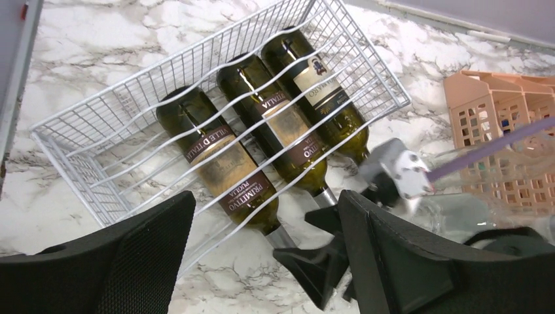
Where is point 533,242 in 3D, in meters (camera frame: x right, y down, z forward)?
(0.148, 0.048, 0.164)

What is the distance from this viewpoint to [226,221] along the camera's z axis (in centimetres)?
42.3

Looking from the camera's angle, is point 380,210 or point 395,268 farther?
point 380,210

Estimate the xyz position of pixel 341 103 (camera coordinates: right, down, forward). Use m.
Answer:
(0.091, -0.084, 0.415)

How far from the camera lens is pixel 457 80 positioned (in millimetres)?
552

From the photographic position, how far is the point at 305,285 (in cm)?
29.1

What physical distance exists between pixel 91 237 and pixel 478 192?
0.605 metres

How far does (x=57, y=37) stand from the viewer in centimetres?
40.4

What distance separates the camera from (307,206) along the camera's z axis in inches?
18.11

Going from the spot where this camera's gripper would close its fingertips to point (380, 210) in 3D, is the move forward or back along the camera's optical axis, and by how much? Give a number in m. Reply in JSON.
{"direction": "back", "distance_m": 0.038}

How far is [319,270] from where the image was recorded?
264 millimetres

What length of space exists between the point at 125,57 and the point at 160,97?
0.083 metres

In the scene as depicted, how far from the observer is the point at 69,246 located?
7.6 cm

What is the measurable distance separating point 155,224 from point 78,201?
355mm

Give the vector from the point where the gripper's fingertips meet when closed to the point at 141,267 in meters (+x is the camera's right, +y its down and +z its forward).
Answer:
(-0.038, 0.016, -0.058)

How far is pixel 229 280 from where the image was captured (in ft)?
1.343

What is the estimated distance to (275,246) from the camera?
0.385 m

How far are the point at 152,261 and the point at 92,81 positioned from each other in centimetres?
41.0

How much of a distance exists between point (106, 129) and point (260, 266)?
29.8 cm

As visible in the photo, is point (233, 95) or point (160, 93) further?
point (160, 93)

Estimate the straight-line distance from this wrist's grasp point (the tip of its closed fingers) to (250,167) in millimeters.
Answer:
222

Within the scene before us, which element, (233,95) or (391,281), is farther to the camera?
(233,95)

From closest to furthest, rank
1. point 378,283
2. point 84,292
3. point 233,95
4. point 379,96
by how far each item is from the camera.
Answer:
point 84,292
point 378,283
point 233,95
point 379,96

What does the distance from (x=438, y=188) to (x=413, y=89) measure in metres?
0.199

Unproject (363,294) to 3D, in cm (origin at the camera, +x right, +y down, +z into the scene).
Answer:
(3.3, 5.3, 11.2)

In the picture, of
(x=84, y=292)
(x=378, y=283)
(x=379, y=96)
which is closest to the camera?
(x=84, y=292)

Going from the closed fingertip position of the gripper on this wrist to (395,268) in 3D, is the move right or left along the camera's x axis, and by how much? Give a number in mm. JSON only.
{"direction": "right", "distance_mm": 41}
